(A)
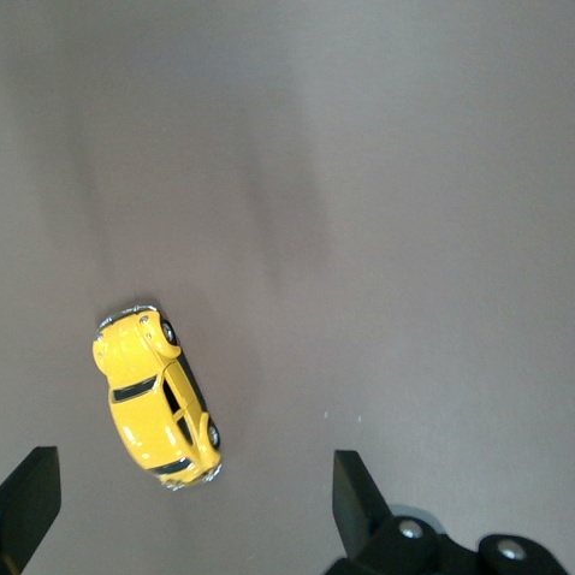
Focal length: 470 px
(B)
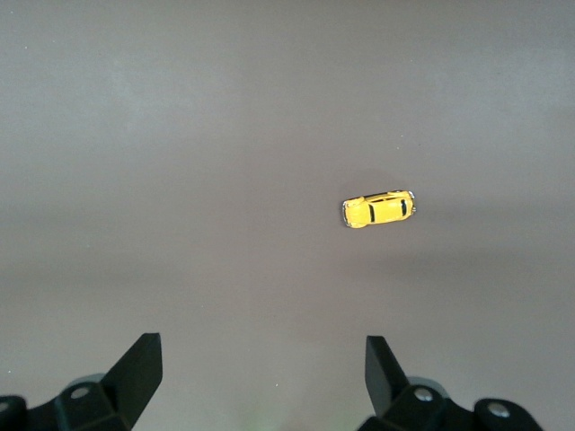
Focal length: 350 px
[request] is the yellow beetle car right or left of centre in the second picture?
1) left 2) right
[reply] 2) right
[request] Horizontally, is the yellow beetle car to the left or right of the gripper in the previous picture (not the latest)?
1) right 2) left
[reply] 2) left
